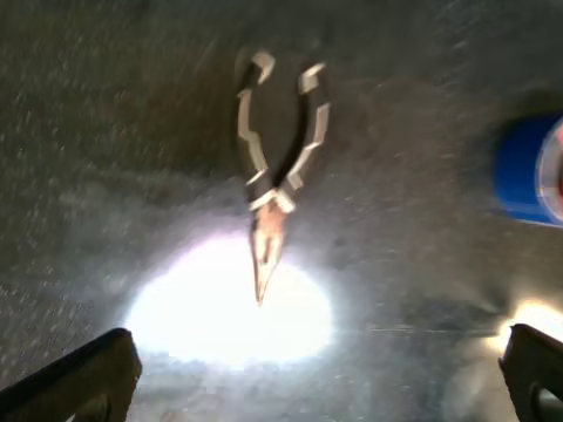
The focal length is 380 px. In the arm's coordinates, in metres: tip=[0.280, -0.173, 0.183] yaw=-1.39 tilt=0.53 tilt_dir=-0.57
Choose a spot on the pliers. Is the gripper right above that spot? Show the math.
Pliers: at (273, 189)
Where the gripper would land: (233, 242)
Gap right in the picture ~ 0.029 m
Gap up in the picture ~ 0.036 m
Picture right, in the arm's axes = (cos(yaw), sin(yaw)) = (cos(-1.39), sin(-1.39)) = (0.180, -0.984)
Picture up, in the arm's axes = (-sin(yaw), cos(yaw)) = (0.984, 0.180)
Move = gap right * picture right + gap up * picture up = 0.029 * (0.180, -0.984) + 0.036 * (0.984, 0.180) = (0.041, -0.022) m
Target = tip + move = (0.280, -0.173) + (0.041, -0.022) = (0.321, -0.195) m
Distance to move = sqrt(0.041**2 + (-0.022)**2) = 0.047 m
Lined up (within 0.02 m)? 0.047 >= 0.02, so no
